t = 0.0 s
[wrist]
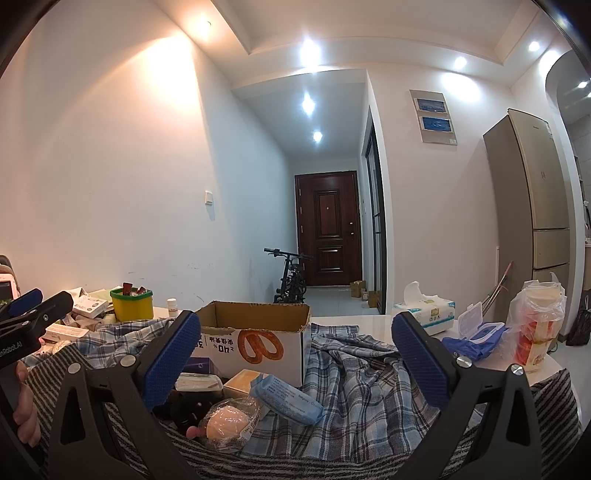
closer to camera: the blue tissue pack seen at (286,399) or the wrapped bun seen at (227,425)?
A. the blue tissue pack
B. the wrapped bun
B.
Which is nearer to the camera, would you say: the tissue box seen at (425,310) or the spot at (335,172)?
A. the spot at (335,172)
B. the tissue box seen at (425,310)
B.
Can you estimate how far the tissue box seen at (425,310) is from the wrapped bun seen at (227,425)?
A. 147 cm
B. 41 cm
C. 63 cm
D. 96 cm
B.
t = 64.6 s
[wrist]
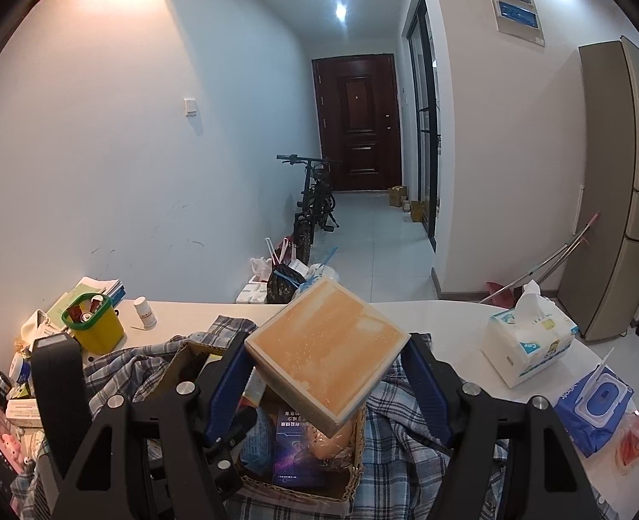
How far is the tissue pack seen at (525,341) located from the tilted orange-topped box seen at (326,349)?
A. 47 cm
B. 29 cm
B.
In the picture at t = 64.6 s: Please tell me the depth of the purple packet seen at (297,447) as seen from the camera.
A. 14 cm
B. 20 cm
B.
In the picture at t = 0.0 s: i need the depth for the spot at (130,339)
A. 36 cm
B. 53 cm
A.
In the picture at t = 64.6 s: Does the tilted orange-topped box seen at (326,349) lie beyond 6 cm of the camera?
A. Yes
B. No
A.
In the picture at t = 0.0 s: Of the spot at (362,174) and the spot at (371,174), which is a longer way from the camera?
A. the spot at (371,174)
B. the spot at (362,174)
B.
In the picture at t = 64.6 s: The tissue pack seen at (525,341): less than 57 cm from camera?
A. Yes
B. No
A.
